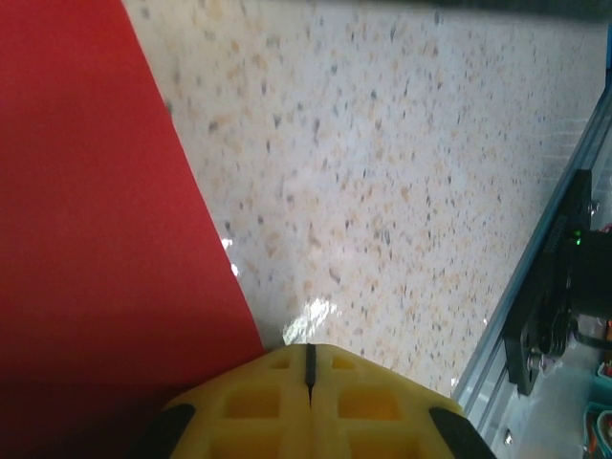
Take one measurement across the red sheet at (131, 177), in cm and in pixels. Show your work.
Actual span: about 7.2 cm
Edges: (131, 24), (131, 437)
Apparent span = 437 - 24 = 413 px
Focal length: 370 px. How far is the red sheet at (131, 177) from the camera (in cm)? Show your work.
Distance = focal length * actual span / apparent span = 370 * 7.2 / 413 = 6.5 cm
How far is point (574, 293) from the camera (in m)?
0.255
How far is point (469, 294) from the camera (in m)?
0.176
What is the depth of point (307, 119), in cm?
9.0
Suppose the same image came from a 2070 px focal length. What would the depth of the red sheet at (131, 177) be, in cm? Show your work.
Distance = focal length * actual span / apparent span = 2070 * 7.2 / 413 = 36.1 cm
